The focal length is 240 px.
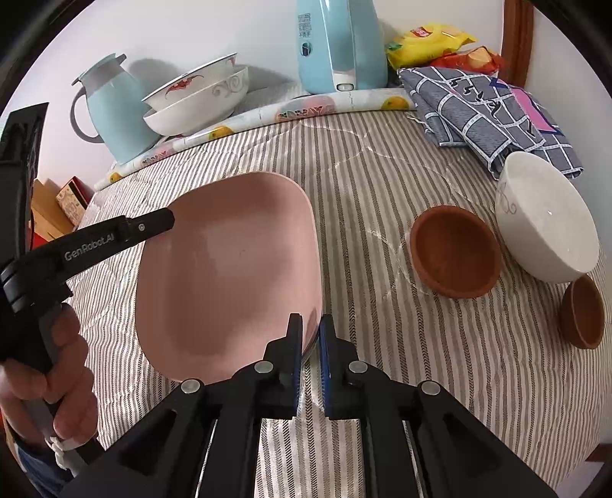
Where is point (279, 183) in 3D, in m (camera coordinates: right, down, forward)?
(-0.023, -0.056, 0.163)

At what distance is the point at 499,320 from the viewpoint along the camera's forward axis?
0.13 metres

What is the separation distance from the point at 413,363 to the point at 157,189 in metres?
0.36

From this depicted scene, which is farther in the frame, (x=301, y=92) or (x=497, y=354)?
(x=301, y=92)

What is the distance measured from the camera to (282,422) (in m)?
0.13

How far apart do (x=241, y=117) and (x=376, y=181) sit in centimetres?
20.9

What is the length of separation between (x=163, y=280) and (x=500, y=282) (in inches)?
10.65

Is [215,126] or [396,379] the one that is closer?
[396,379]

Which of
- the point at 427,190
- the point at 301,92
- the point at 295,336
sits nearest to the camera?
the point at 295,336

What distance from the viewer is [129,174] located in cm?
31.6

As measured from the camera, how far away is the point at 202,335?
15.3cm

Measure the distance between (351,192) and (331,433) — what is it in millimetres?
193

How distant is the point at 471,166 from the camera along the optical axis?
20.2cm

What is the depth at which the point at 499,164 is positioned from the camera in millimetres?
183

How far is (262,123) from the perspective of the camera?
0.28 meters

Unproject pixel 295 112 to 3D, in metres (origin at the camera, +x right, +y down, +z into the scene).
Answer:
(-0.020, -0.195, 0.264)

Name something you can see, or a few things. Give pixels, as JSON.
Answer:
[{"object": "yellow snack packet", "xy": [428, 41]}]

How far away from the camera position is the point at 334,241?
186 mm
